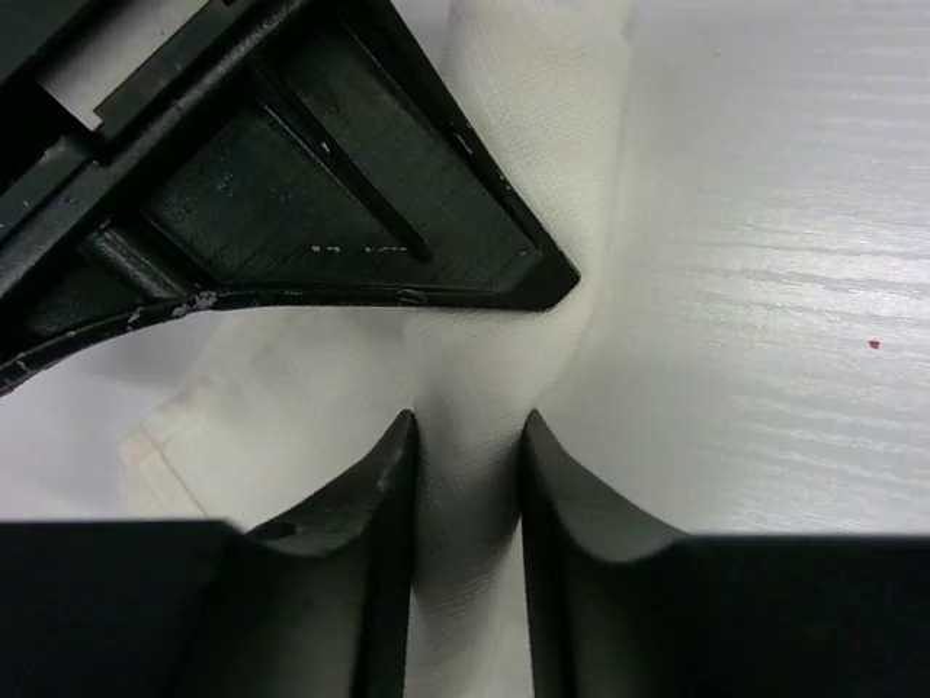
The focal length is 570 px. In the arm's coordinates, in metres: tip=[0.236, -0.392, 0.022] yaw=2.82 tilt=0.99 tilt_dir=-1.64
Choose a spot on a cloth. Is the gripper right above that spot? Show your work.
Cloth: pixel (292, 391)
Going straight down, the gripper lands at: (466, 422)
Error right in the picture ≈ -0.063 m
Error up in the picture ≈ 0.008 m
Picture right, in the arm's axes = (cos(yaw), sin(yaw)) = (cos(2.82), sin(2.82)) = (-0.949, 0.316)
Picture up, in the arm's axes = (-sin(yaw), cos(yaw)) = (-0.316, -0.949)
Move = error right * picture right + error up * picture up = -0.063 * (-0.949, 0.316) + 0.008 * (-0.316, -0.949) = (0.057, -0.027) m
Target = tip + move = (0.236, -0.392) + (0.057, -0.027) = (0.293, -0.419) m
Distance to move = sqrt(0.057^2 + (-0.027)^2) = 0.063 m
Lined up (within 0.02 m)? 0.063 >= 0.02, so no
